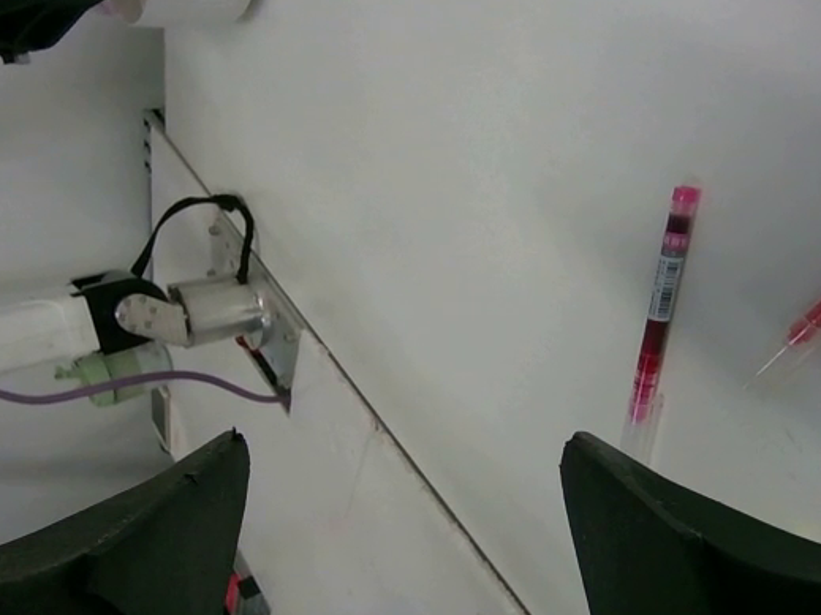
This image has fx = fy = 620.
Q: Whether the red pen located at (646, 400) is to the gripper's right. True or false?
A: True.
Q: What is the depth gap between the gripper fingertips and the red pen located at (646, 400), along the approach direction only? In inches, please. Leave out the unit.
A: 4
